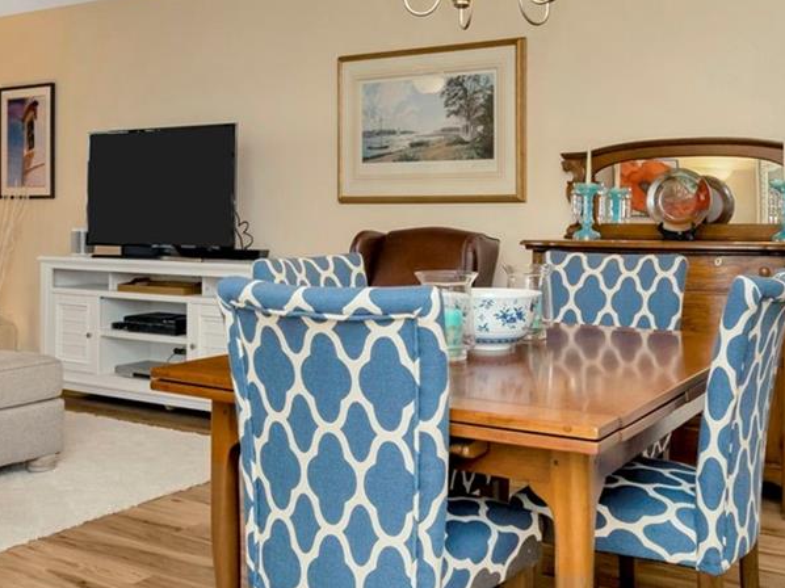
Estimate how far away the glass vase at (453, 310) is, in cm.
239.1
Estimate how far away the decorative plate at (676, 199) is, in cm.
390.6
